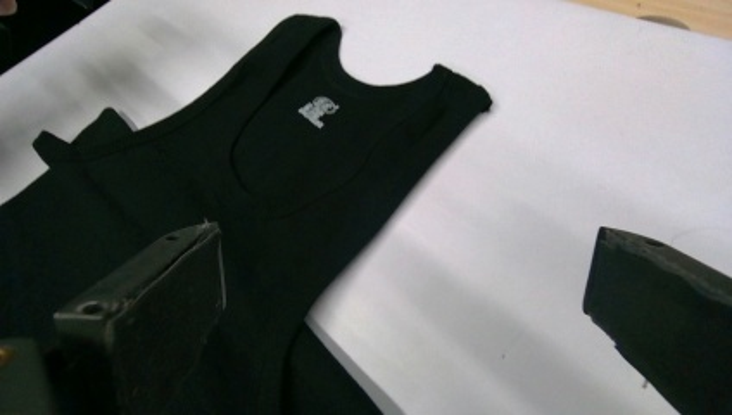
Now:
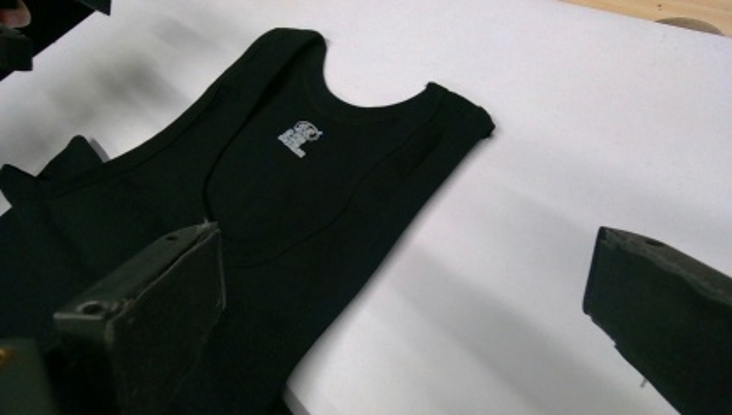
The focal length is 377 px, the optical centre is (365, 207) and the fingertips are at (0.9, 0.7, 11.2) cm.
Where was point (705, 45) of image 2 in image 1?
[674, 38]
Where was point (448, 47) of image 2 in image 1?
[452, 35]
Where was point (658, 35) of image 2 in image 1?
[635, 29]
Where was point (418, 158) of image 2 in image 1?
[425, 128]
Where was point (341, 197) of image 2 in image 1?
[357, 160]
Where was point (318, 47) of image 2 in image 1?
[334, 33]
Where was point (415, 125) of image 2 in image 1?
[422, 100]
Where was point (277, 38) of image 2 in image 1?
[296, 24]
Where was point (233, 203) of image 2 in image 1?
[258, 165]
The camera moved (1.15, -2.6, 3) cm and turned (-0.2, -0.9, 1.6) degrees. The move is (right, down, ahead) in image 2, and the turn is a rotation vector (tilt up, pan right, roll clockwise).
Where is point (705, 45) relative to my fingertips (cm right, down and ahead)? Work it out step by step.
In image 1: (674, 38)
Lens distortion: small
Corrected for the turn = (674, 38) rotated by (0.2, 0.9, -1.6) degrees = (680, 25)
Parallax in x = 680 − 705 = -25 px
Pixels from centre = 680 − 365 = 315 px
Depth = (focal length × move right − pixels from centre × move ahead) / parallax = (377 × 1.15 − 315 × 3) / (-25) = (433.55 − 945) / (-25) = -511.45 / (-25) = 20.5 cm
Right of the camera = (x − centre x) × depth / focal length = (705 − 365) × 20.5 / 377 = 18.5 cm
Down from the camera = (y − centre y) × depth / focal length = (45 − 207) × 20.5 / 377 = -8.8 cm
Offset = (right, down, depth) − fingertips = (18.5, -8.8, 20.5) − (0.9, 0.7, 11.2) = (17.6, -9.5, 9.3) cm
If I closed now, would that point be between the fingertips? no
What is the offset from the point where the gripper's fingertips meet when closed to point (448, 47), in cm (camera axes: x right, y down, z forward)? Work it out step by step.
In image 1: (452, 35)
Lens distortion: small
Corrected for the turn = (452, 35) rotated by (0.2, 0.9, -1.6) degrees = (454, 30)
Parallax in y = 30 − 47 = -17 px
Pixels from centre = 30 − 207 = -177 px
Depth = (focal length × move down − pixels from centre × move ahead) / parallax = (377 × (-2.6) − (-177) × 3) / (-17) = (-980.2 − (-531)) / (-17) = -449.2 / (-17) = 26.4 cm
Right of the camera = (x − centre x) × depth / focal length = (448 − 365) × 26.4 / 377 = 5.8 cm
Down from the camera = (y − centre y) × depth / focal length = (47 − 207) × 26.4 / 377 = -11.2 cm
Offset = (right, down, depth) − fingertips = (5.8, -11.2, 26.4) − (0.9, 0.7, 11.2) = (4.9, -11.9, 15.2) cm
If I closed now, would that point be between the fingertips? no
